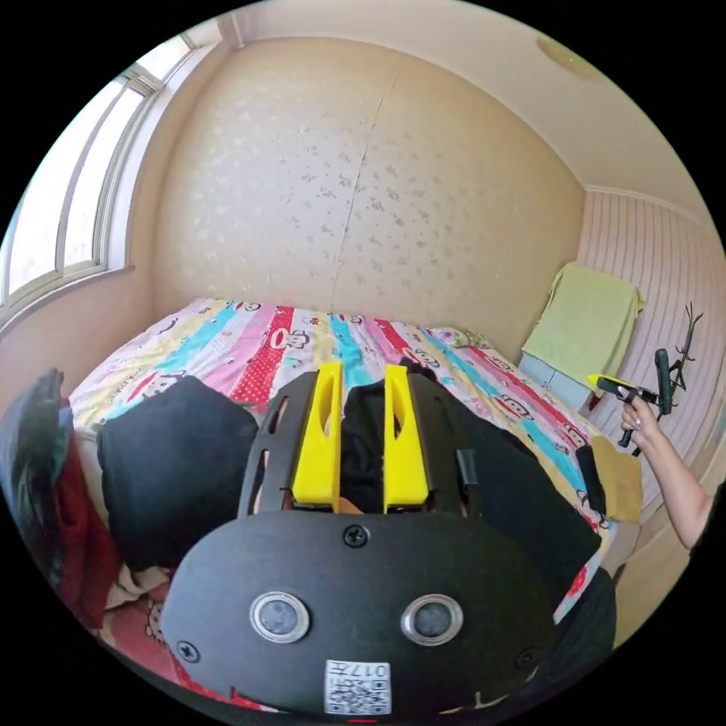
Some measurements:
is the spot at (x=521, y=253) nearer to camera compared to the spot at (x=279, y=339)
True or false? false
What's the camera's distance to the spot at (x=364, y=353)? 1.01 m
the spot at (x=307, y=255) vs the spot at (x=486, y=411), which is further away the spot at (x=307, y=255)
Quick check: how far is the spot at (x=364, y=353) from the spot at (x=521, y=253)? 1.83 m
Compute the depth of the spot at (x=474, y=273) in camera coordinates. 1.53 m
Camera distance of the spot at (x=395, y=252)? 1.36 m
